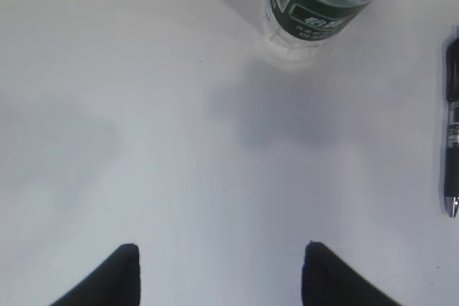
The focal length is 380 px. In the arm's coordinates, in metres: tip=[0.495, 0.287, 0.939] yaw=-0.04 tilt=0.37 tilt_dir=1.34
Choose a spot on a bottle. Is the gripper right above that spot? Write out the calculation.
Bottle: pixel (306, 23)
Going straight down, the gripper lands at: (202, 214)
Offset right in the picture ≈ 0.058 m
Offset up in the picture ≈ 0.119 m
Picture right, in the arm's axes = (cos(yaw), sin(yaw)) = (cos(-0.04), sin(-0.04)) = (0.999, -0.040)
Picture up, in the arm's axes = (-sin(yaw), cos(yaw)) = (0.040, 0.999)
Move = offset right × picture right + offset up × picture up = 0.058 × (0.999, -0.040) + 0.119 × (0.040, 0.999) = (0.063, 0.117) m
New position = tip + move = (0.495, 0.287) + (0.063, 0.117) = (0.558, 0.404) m
Distance to move = √(0.063² + 0.117²) = 0.133 m
Lined up (within 0.02 m)? 0.133 ≥ 0.02, so no
